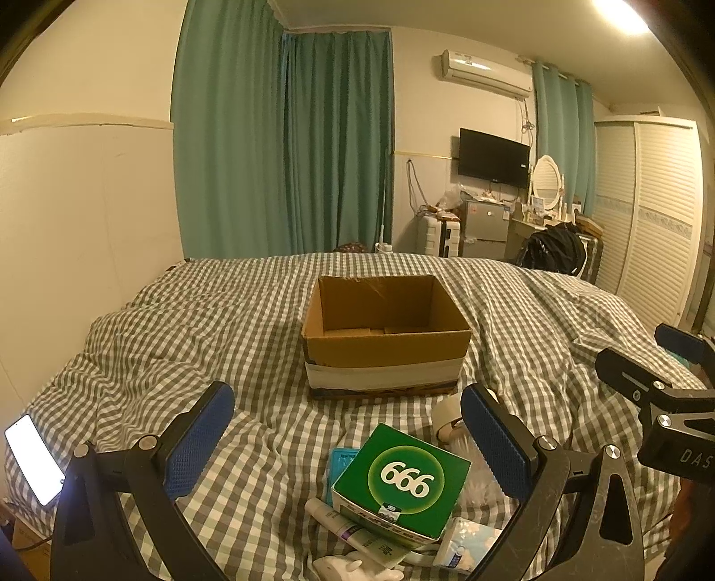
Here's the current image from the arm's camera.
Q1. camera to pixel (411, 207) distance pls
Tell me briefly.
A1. From the lens, pixel (411, 207) is about 2.251 meters away.

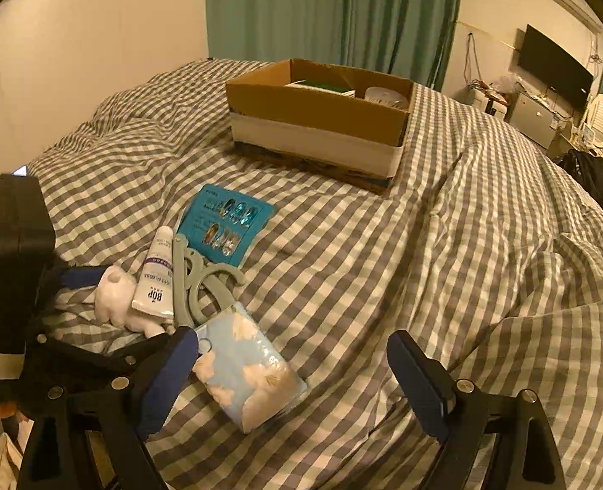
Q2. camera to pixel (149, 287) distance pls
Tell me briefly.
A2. From the lens, pixel (149, 287) is about 0.169 meters away.

